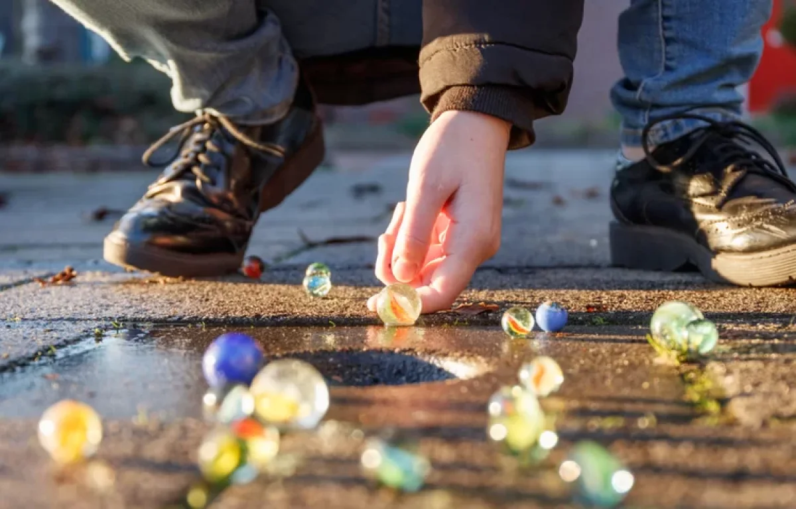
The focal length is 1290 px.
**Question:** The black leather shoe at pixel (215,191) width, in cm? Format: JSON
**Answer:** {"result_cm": 8.6}

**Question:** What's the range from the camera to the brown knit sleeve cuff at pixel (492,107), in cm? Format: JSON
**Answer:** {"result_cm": 69.6}

